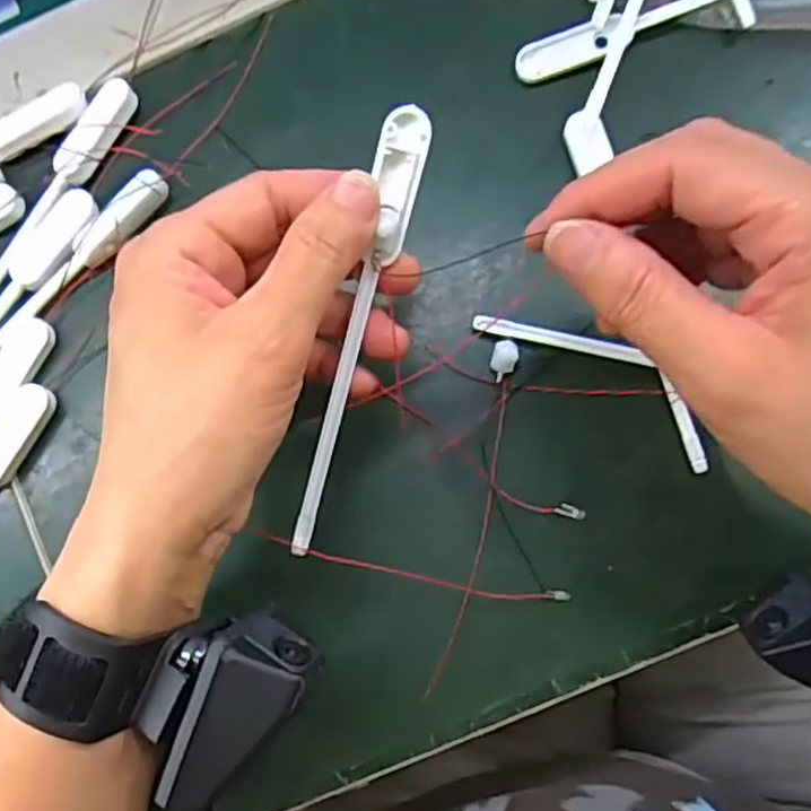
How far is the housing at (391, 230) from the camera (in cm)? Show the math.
Edges: (413, 104), (301, 557)
Real size ≈ 15.1 cm
Apparent size = sqrt((413 - 301)^2 + (557 - 104)^2) = 467 px
Focal length ≈ 800 px
Depth = focal length * real size / apparent size = 800 * 15.1 / 467 = 25.9 cm
